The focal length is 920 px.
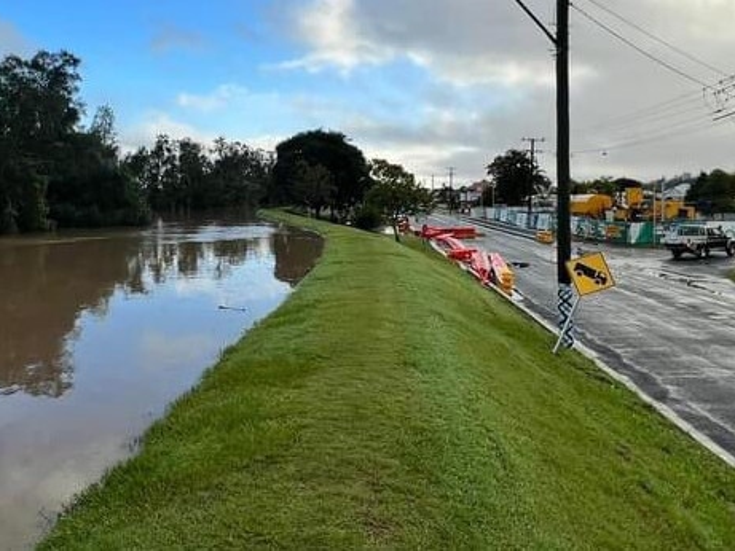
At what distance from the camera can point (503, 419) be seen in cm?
963

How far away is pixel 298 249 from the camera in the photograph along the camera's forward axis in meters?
57.0

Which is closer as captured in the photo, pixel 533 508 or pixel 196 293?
pixel 533 508

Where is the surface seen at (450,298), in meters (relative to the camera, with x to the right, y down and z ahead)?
(2.08, 0.58, 23.07)

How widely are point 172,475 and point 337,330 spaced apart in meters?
7.79

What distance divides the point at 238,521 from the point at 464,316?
14.0 m

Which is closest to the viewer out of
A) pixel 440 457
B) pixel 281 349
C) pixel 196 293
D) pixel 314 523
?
pixel 314 523

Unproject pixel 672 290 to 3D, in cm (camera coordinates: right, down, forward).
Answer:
(1170, 58, 3492)

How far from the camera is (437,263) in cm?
4077

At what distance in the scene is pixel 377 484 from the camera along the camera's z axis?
6852mm

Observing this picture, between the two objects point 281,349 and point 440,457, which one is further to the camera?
point 281,349

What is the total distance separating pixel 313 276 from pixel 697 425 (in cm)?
1907

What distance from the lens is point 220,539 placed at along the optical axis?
19.1 feet

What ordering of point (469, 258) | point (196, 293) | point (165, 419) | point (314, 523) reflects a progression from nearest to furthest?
point (314, 523)
point (165, 419)
point (196, 293)
point (469, 258)

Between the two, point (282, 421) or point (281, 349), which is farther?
point (281, 349)

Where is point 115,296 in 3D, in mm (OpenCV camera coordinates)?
(-8102, 694, 30123)

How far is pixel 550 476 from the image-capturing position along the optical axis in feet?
26.4

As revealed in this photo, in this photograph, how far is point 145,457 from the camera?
8330 mm

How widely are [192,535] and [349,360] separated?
20.8 feet

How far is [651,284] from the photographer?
37.7 metres

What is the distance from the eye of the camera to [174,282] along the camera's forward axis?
3507 centimetres

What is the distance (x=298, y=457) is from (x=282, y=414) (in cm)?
158

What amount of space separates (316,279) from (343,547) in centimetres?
2329
